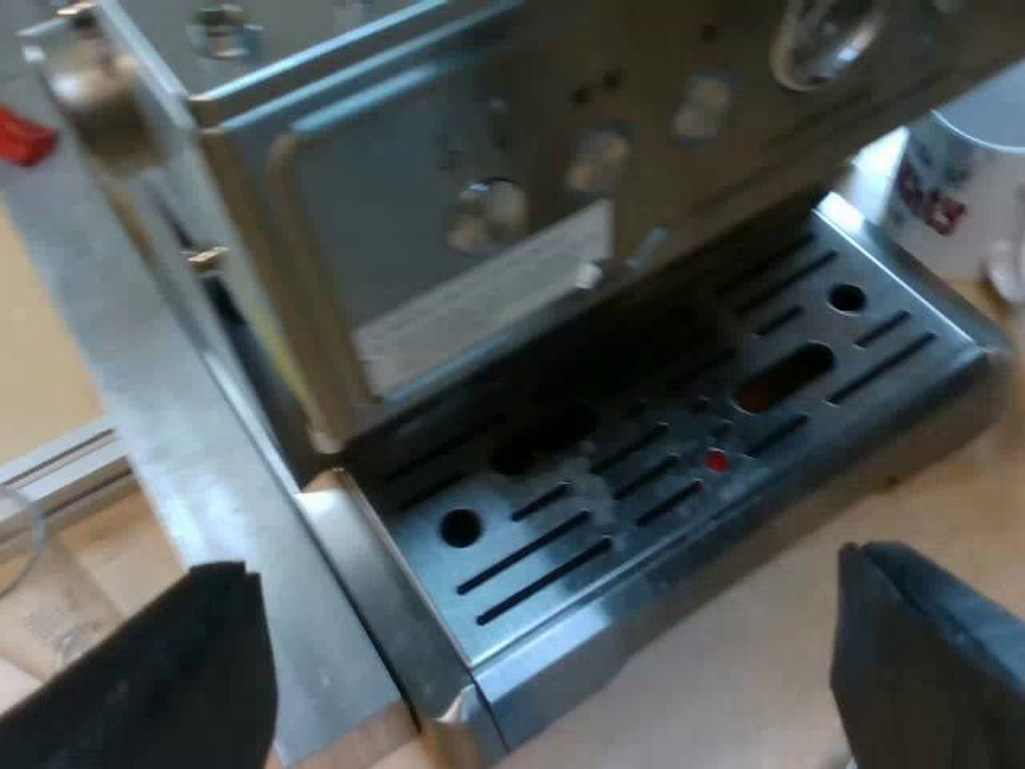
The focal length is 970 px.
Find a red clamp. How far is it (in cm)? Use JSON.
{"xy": [26, 143], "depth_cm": 55.6}
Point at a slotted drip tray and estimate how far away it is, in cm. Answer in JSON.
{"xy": [727, 385], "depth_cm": 44.8}
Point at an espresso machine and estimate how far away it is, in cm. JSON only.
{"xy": [518, 265], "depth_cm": 22.6}
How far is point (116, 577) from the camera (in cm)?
46.8
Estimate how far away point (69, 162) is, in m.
0.56
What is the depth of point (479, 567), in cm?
40.1
